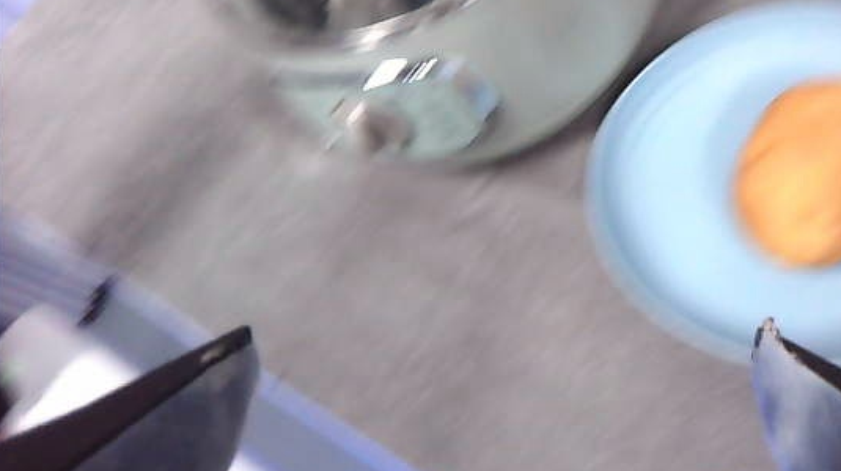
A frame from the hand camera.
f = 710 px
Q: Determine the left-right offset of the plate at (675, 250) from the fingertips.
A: right by 8.7 centimetres
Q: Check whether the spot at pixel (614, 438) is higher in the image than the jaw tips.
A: no
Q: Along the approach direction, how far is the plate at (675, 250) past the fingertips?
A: about 21.8 centimetres
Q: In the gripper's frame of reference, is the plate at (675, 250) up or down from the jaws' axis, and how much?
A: down by 7.9 centimetres
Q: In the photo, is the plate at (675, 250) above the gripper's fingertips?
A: yes
